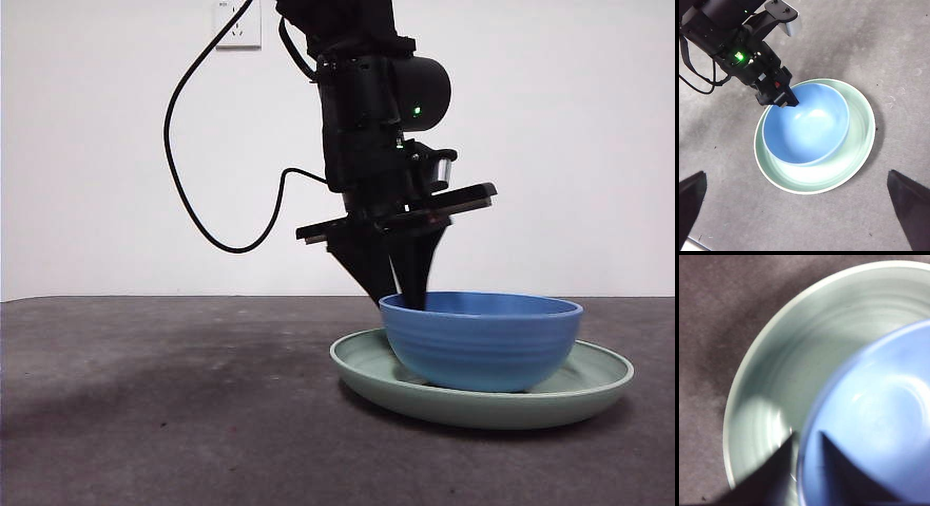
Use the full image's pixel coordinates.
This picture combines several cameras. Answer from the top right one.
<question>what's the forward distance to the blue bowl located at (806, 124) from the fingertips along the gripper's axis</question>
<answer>282mm.</answer>
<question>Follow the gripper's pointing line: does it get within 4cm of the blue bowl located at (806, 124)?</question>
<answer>No.</answer>
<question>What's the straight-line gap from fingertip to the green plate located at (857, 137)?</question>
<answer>270mm.</answer>
